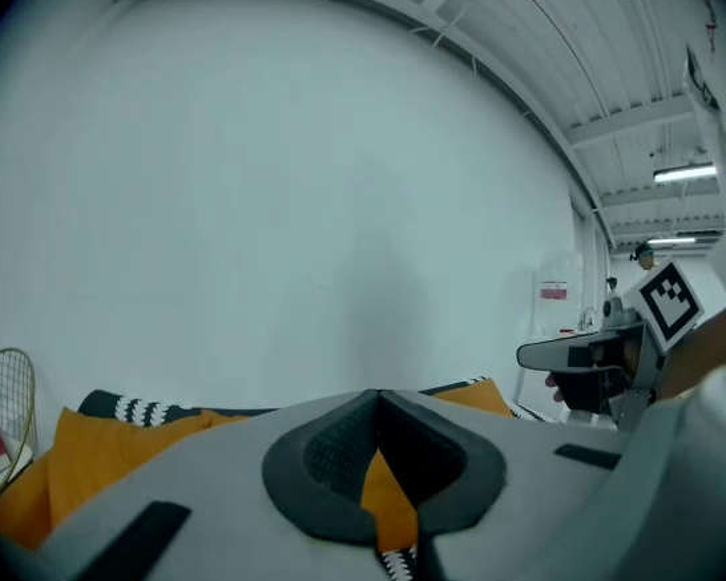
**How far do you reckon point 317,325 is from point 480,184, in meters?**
0.995

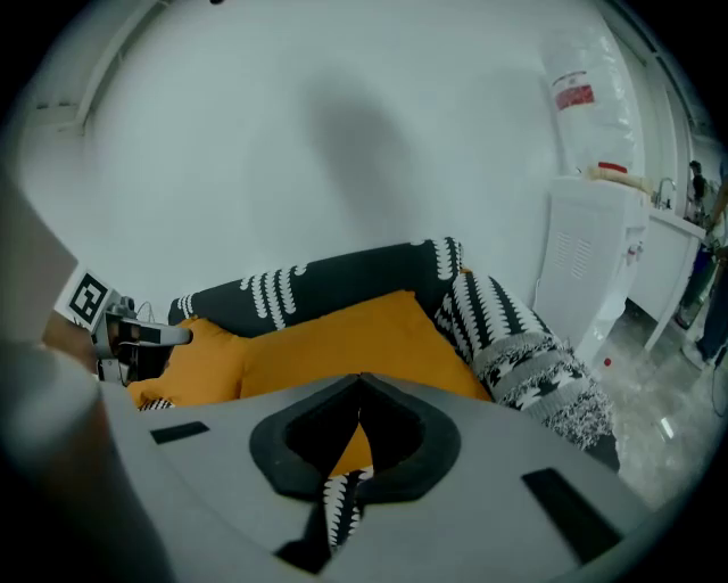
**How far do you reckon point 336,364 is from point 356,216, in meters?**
0.421

